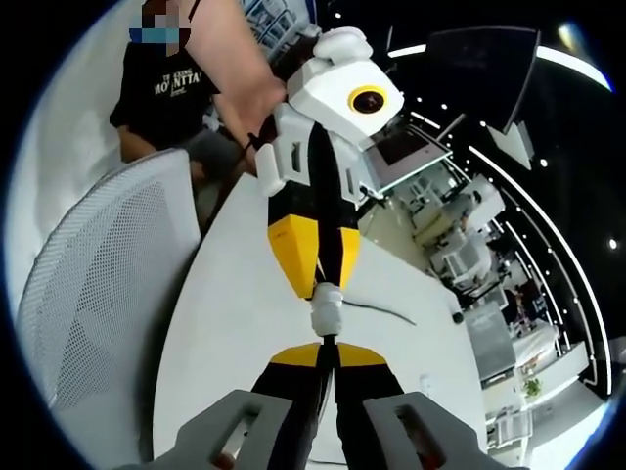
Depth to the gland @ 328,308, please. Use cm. 11.6 cm
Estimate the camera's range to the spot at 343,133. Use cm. 15.6 cm
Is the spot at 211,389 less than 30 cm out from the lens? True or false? true
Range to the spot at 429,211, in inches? 136.7 in
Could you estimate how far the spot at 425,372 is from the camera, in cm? 44.5 cm
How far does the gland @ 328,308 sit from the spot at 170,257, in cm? 26.3 cm
